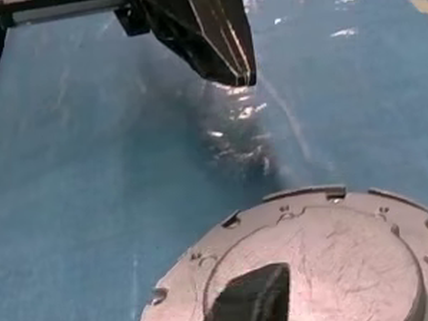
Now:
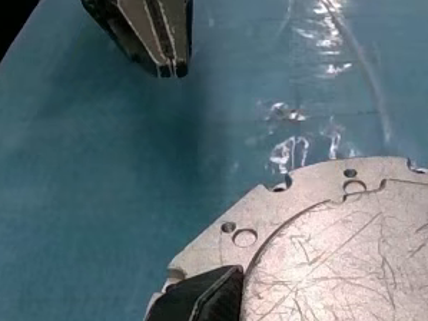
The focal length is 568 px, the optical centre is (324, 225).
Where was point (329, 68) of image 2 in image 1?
[250, 109]
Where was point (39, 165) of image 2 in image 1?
[30, 225]
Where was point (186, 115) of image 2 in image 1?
[143, 164]
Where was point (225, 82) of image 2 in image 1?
[169, 133]
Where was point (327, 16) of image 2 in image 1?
hidden
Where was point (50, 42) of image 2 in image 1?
[10, 126]
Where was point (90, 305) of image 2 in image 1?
[103, 317]
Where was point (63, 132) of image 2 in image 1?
[43, 196]
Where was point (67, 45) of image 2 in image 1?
[26, 126]
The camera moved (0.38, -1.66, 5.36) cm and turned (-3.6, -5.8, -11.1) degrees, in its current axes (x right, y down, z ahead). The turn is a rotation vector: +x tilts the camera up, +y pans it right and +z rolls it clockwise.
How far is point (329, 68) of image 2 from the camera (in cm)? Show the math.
Same point in image 1: (250, 109)
Lens distortion: small
Without the rotation = (250, 109) rotated by (3.6, 5.8, 11.1) degrees = (334, 66)
Parallax in x = 334 - 329 = 5 px, too small to triangulate
Estimated depth ≈ 23.8 cm
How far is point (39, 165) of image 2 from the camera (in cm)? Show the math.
Same point in image 1: (30, 225)
Lens distortion: small
Without the rotation = (30, 225) rotated by (3.6, 5.8, 11.1) degrees = (107, 141)
Parallax in x = 107 - 39 = 68 px
Pixels from centre = 107 - 324 = -217 px
Depth = (focal length * move right - pixels from centre * move ahead) / parallax = (568 * 0.38 - (-217) * 5.36) / 68 = (215.84 - (-1163.12)) / 68 = 1378.96 / 68 = 20.3 cm
